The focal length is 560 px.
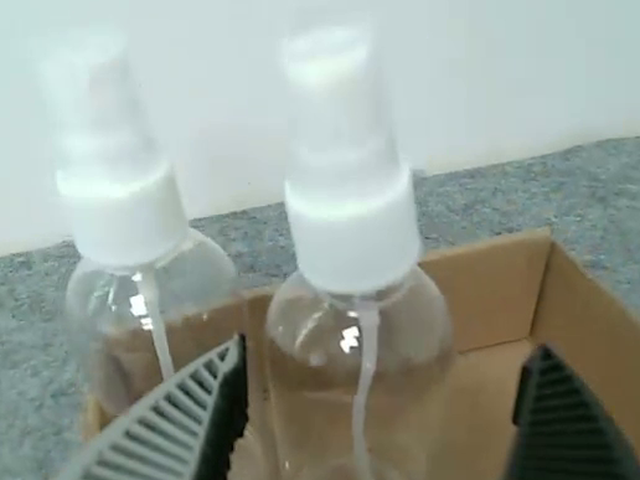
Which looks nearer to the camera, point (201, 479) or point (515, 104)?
point (201, 479)

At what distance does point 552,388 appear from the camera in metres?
0.106

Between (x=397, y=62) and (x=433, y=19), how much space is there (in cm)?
3.6

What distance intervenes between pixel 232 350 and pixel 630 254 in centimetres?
30.8

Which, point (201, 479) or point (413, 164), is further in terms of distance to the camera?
point (413, 164)

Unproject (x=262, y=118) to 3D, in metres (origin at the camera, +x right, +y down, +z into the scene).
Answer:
(-0.042, -0.089, 0.413)

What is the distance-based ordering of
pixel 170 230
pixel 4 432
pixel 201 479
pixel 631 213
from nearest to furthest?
pixel 201 479 → pixel 170 230 → pixel 4 432 → pixel 631 213

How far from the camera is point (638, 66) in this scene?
460 mm

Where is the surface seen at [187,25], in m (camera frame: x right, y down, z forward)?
(-0.084, -0.136, 0.359)

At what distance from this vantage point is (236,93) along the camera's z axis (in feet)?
1.300

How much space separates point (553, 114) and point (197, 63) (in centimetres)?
29.0

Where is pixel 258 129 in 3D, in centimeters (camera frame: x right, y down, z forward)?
(-4.6, -8.2, 41.8)

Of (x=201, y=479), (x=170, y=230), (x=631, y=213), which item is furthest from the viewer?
(x=631, y=213)

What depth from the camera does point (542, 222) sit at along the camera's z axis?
1.250 ft

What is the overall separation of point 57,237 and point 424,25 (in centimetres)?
31.3

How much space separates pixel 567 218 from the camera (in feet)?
1.254

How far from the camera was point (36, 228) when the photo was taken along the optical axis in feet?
1.373

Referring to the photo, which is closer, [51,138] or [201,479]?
[201,479]

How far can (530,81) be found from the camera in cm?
44.6

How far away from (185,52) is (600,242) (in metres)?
0.293

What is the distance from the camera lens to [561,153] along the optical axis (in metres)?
0.453

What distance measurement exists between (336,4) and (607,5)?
20.3cm

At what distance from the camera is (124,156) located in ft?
0.474
